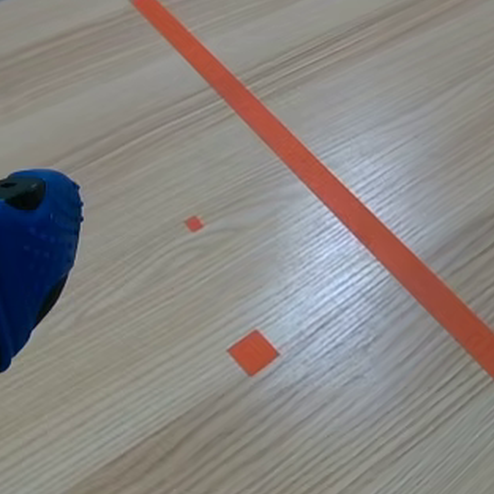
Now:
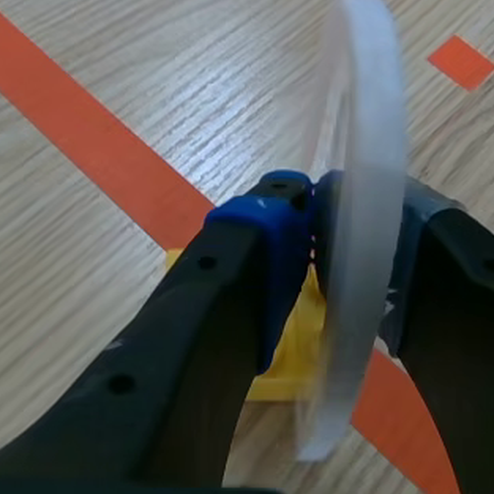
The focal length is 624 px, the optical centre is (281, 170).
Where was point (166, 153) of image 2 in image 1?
[365, 202]
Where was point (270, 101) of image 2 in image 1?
[419, 182]
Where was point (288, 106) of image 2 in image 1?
[427, 185]
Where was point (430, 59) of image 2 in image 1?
out of view
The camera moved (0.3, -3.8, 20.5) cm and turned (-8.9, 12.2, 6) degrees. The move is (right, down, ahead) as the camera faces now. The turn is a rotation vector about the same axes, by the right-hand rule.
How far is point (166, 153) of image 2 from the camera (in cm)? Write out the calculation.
Same point in image 1: (365, 202)
Lens distortion: small
With the camera's turn undone = (365, 202) rotated by (8.9, -12.2, -6) degrees = (229, 103)
Shift in x = 229 - 166 = 63 px
Pixels from centre = 229 - 281 = -52 px
Depth = (focal length * move right - pixels from centre * move ahead) / shift = (624 * 0.3 - (-52) * 20.5) / 63 = (187.2 - (-1066)) / 63 = 1253.2 / 63 = 19.9 cm
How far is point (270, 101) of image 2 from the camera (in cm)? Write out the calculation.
Same point in image 1: (419, 182)
Lens distortion: small
With the camera's turn undone = (419, 182) rotated by (8.9, -12.2, -6) degrees = (280, 78)
Shift in y = 78 - 101 = -23 px
Pixels from centre = 78 - 170 = -92 px
Depth = (focal length * move down - pixels from centre * move ahead) / shift = (624 * (-3.8) - (-92) * 20.5) / (-23) = (-2371.2 - (-1886)) / (-23) = -485.2 / (-23) = 21.1 cm
